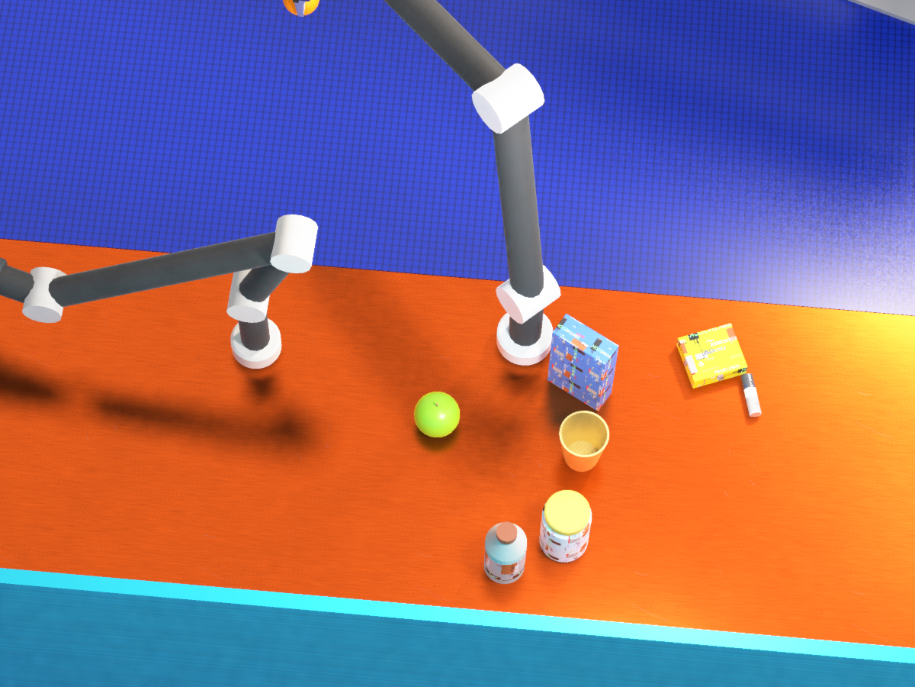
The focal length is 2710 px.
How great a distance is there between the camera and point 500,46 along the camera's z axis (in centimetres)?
513.2

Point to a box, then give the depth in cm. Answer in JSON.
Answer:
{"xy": [711, 356], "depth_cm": 411.7}

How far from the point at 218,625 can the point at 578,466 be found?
725 millimetres

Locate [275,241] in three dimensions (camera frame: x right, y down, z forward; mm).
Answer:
(-254, -142, 3787)

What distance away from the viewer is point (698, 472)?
4067 millimetres

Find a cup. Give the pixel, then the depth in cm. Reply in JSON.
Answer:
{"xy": [583, 440], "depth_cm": 408.0}

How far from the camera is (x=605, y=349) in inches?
155.81

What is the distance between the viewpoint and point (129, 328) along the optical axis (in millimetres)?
4156

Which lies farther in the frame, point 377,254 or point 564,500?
point 377,254

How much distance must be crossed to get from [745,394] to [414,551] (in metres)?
0.560

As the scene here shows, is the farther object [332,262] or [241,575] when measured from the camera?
[332,262]

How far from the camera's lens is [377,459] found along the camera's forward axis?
407.1cm

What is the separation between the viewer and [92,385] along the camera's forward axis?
411.6 centimetres

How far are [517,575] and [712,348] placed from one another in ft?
1.548

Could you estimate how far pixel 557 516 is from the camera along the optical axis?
3904 millimetres

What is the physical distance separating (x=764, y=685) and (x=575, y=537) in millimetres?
450

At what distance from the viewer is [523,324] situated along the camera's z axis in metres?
4.039

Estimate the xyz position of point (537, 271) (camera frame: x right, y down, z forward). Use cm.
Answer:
(11.6, -10.4, 391.6)

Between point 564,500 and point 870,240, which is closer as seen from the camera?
point 564,500
